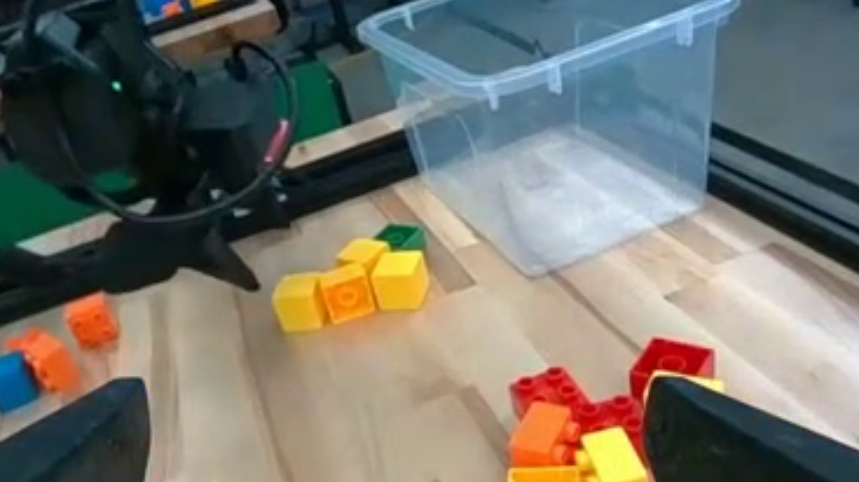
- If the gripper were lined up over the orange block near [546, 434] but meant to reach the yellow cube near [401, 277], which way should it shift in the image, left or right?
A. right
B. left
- B. left
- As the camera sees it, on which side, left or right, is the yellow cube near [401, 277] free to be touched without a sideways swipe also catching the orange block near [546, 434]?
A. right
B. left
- B. left
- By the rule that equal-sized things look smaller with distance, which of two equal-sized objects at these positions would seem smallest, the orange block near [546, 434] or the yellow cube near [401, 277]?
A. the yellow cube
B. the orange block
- A. the yellow cube
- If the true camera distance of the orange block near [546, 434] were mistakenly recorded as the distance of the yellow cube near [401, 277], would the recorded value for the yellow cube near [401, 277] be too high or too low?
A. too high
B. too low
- B. too low
